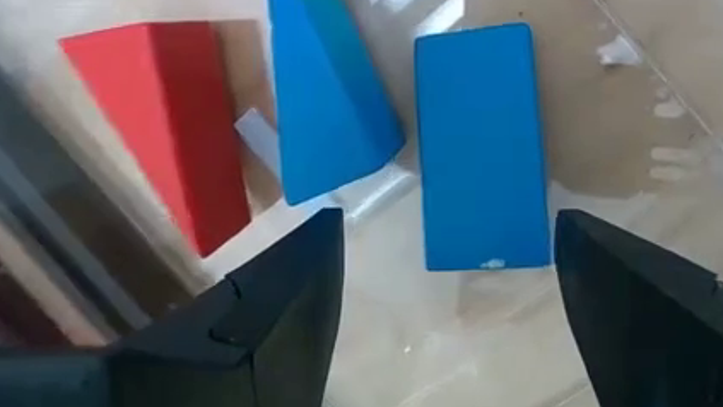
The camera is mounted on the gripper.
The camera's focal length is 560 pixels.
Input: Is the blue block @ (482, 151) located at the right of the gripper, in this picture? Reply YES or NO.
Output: YES
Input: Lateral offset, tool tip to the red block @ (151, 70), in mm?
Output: 69 millimeters left, approximately.
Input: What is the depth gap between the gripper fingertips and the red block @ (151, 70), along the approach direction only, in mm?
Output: It's 33 millimeters.
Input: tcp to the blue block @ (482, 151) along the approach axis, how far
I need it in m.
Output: It's 0.03 meters.
